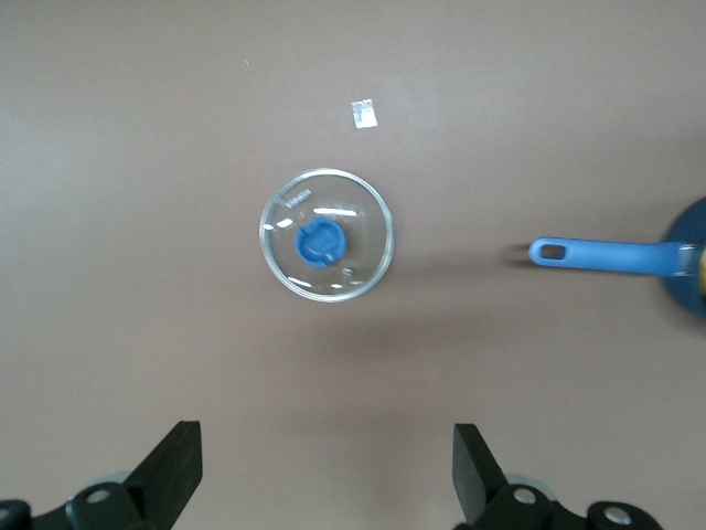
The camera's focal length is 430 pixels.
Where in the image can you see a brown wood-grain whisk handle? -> not in this picture
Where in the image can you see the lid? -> (x=327, y=235)
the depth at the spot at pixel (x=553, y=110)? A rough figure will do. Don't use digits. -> nineteen inches
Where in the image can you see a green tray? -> can't see any green tray
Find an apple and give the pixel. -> not visible
